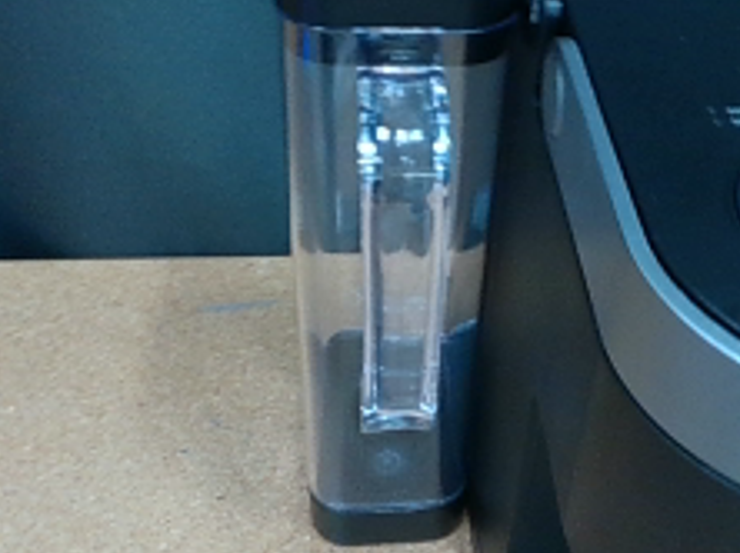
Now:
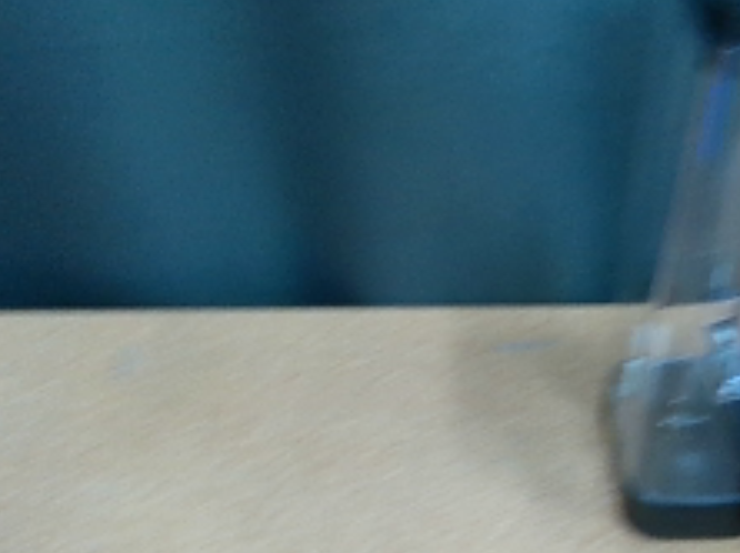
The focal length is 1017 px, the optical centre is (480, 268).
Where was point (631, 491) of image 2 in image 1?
[316, 493]
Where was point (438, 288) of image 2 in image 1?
[147, 235]
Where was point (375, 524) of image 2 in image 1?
[21, 539]
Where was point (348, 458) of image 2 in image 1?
[4, 454]
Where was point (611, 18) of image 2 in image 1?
out of view
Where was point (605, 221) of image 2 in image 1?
hidden
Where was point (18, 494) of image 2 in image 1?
out of view
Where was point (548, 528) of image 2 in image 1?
[226, 534]
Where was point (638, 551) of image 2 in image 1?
out of view
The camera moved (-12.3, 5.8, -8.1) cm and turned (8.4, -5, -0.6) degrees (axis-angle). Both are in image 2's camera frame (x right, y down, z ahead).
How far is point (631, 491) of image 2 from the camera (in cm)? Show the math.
Same point in image 1: (316, 493)
Lens distortion: small
Without the rotation = (316, 493) rotated by (-8.4, 5, 0.6) degrees = (398, 651)
Disparity in x = 398 - 631 = -233 px
Pixels from centre = 398 - 480 = -82 px
Depth = (focal length * move right - pixels from centre * move ahead) / disparity = (1017 * (-12.3) - (-82) * (-8.1)) / (-233) = (-12509.1 - 664.2) / (-233) = -13173.3 / (-233) = 56.5 cm
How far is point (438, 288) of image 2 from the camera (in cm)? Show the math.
Same point in image 1: (147, 235)
Lens distortion: small
Without the rotation = (147, 235) rotated by (-8.4, 5, 0.6) degrees = (241, 381)
Disparity in x = 241 - 438 = -197 px
Pixels from centre = 241 - 480 = -239 px
Depth = (focal length * move right - pixels from centre * move ahead) / disparity = (1017 * (-12.3) - (-239) * (-8.1)) / (-197) = (-12509.1 - 1935.9) / (-197) = -14445 / (-197) = 73.3 cm
